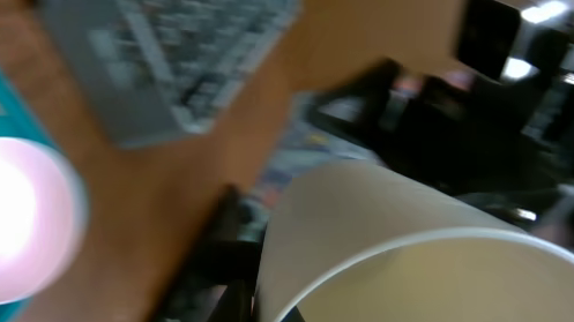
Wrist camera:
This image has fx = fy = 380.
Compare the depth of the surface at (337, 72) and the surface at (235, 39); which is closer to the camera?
the surface at (235, 39)
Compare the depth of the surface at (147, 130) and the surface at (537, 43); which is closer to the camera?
the surface at (537, 43)
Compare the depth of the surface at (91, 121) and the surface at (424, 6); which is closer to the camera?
the surface at (91, 121)
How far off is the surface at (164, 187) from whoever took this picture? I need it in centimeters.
about 48.9 cm
